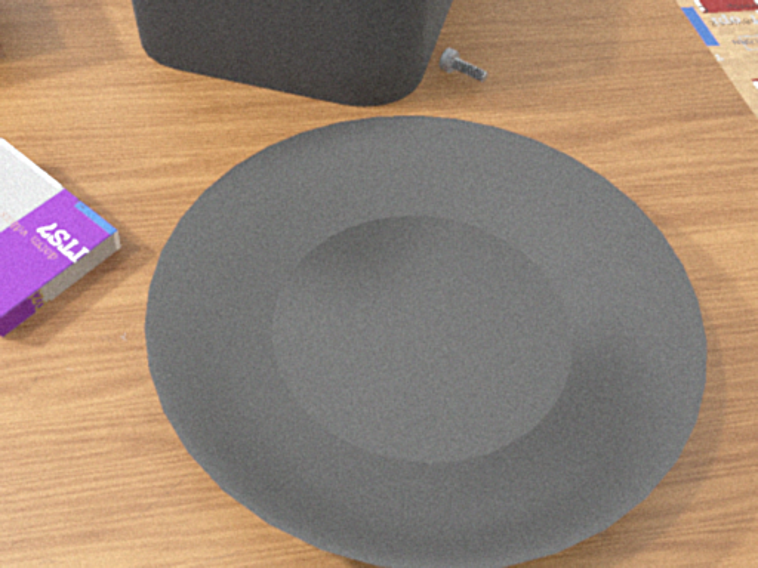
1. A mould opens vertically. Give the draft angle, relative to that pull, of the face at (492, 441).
90°
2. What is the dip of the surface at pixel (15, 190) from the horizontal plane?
9°
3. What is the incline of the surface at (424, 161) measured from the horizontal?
27°
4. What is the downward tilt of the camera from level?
51°
